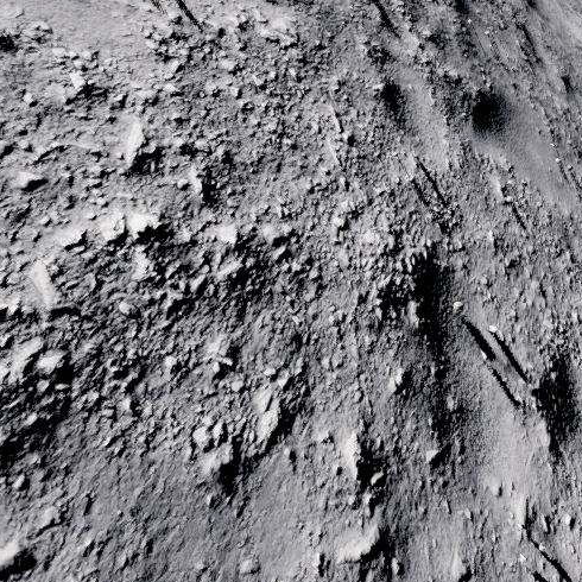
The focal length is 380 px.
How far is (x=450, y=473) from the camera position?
61.8 inches

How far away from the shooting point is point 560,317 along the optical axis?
2.57 metres

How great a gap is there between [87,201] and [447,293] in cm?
168

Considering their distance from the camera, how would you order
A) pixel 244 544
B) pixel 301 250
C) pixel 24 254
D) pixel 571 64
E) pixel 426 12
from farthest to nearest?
pixel 571 64
pixel 426 12
pixel 301 250
pixel 244 544
pixel 24 254

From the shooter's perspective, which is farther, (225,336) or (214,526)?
(225,336)

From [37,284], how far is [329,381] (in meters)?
0.97

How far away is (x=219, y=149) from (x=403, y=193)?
3.54 feet

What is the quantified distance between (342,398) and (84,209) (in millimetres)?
1058

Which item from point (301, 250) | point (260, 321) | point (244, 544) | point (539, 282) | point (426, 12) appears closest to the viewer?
point (244, 544)

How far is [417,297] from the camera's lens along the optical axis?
1.83 meters

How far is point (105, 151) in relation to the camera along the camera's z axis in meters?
1.20

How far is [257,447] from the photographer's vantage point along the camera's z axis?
1165 mm

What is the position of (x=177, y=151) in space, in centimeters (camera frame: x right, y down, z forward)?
(-41, -51, 135)

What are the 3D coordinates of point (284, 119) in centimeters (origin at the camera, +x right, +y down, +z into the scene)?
(-3, -80, 174)

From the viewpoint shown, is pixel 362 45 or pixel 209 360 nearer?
pixel 209 360

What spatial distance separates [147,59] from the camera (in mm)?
1422

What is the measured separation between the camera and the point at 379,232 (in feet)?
6.03

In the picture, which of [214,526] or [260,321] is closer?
[214,526]

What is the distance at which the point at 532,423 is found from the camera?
2.00 m

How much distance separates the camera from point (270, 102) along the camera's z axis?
1.73 m

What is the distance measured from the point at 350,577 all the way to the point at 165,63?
1921 mm

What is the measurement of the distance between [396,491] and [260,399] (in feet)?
2.04

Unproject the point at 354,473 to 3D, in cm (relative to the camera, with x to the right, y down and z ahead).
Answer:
(21, 62, 132)
